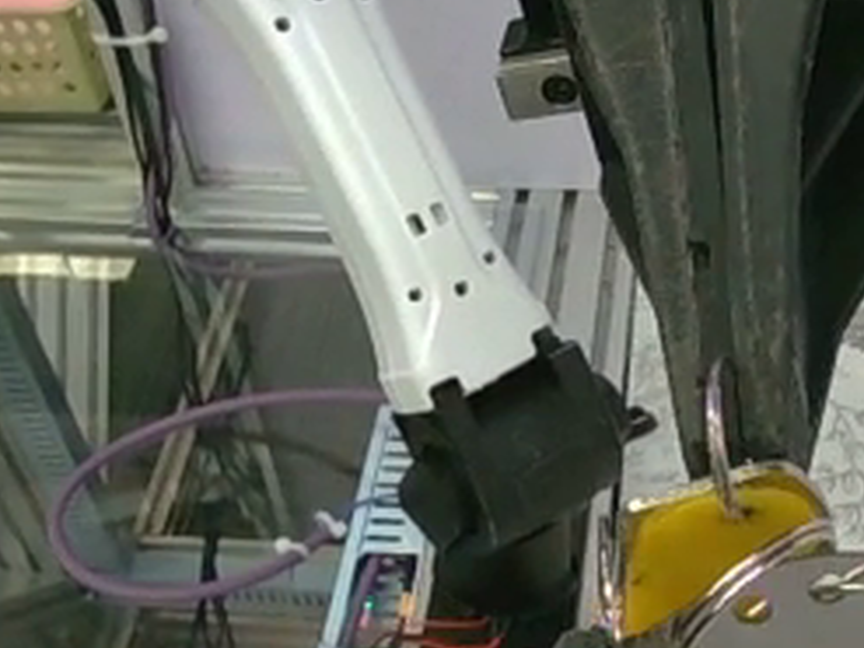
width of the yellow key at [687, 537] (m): 0.01
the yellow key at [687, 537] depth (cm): 16
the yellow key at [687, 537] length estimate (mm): 23
